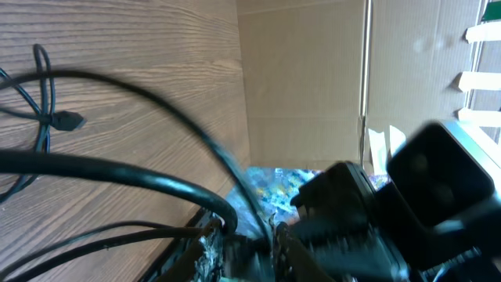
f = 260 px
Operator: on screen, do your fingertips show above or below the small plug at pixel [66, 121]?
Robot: The fingertips appear below the small plug at pixel [66, 121] in the photo.
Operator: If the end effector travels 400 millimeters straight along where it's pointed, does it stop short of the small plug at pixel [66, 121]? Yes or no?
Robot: No.
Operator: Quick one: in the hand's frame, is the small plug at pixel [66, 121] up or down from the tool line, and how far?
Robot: Move 50 millimeters down.
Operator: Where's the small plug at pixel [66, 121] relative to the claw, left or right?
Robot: That's left.
